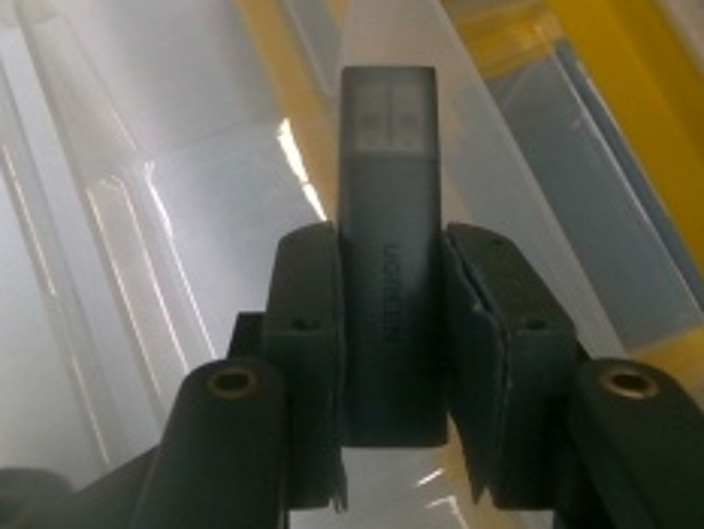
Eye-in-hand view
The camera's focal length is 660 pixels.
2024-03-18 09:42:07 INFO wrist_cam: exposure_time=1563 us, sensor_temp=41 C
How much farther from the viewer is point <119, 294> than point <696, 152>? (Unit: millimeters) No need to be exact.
~192 mm.
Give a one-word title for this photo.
Grip
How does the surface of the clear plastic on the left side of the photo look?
It is smooth and see-through, with raised ridges and bright shiny streaks.
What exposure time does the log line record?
The log line records an exposure time of 1563 us.
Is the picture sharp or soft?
Soft and slightly blurry
